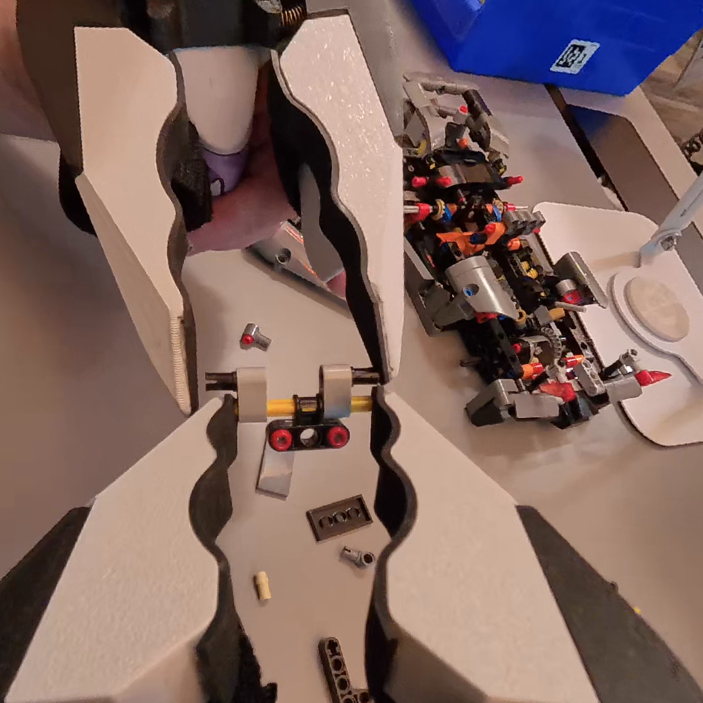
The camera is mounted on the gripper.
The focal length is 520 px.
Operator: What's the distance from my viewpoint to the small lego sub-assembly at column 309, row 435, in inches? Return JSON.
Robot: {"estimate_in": 5.7}
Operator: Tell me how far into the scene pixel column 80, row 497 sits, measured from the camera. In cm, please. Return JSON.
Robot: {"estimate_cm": 20.5}
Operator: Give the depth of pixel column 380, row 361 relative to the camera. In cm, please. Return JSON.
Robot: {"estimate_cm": 14.5}
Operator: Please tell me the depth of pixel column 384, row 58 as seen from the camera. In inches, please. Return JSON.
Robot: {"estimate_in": 6.6}
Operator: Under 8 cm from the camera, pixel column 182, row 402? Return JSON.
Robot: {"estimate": false}
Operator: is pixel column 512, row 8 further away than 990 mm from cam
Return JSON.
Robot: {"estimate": false}
